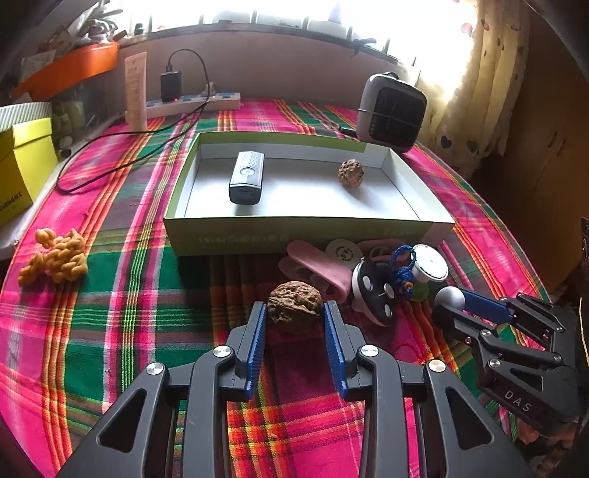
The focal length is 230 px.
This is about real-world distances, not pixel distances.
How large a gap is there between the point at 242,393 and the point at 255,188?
0.148 metres

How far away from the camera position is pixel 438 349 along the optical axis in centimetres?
13.0

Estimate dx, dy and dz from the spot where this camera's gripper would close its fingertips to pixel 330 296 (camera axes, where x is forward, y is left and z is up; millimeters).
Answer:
(6, -22, 6)

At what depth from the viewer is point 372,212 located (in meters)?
0.215

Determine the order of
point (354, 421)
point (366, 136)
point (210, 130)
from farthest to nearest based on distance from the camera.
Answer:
point (366, 136) → point (210, 130) → point (354, 421)

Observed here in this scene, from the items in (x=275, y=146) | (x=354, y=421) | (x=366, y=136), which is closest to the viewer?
(x=354, y=421)

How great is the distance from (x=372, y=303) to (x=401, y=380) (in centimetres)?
6.5

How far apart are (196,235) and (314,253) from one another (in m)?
0.075

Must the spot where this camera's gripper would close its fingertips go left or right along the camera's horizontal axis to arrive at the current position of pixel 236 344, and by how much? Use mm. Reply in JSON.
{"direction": "left", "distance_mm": 23}

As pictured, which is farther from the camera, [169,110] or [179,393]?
[169,110]

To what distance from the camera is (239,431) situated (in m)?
0.085

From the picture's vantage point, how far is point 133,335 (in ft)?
0.345

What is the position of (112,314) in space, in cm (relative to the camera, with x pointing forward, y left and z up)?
(10.9, 11.9, -4.2)

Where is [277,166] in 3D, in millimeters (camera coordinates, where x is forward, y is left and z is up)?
(240, 19, 92)

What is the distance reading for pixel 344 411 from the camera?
100mm

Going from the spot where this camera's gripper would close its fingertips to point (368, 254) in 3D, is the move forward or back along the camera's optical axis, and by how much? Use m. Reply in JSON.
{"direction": "forward", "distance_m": 0.034}

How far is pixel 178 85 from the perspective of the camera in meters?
0.335

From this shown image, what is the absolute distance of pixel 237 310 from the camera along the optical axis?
0.131 m

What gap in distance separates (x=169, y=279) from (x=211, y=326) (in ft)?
0.150

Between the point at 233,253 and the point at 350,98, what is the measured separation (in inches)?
25.98

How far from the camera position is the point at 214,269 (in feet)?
0.481

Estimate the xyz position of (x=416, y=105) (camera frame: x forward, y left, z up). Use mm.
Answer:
(282, -204, 242)

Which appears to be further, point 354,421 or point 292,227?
point 292,227

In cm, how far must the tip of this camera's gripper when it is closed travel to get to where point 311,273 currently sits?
2.7

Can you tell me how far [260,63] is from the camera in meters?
0.438

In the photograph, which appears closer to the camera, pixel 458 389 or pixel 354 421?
pixel 458 389

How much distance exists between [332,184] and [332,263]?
0.125 metres
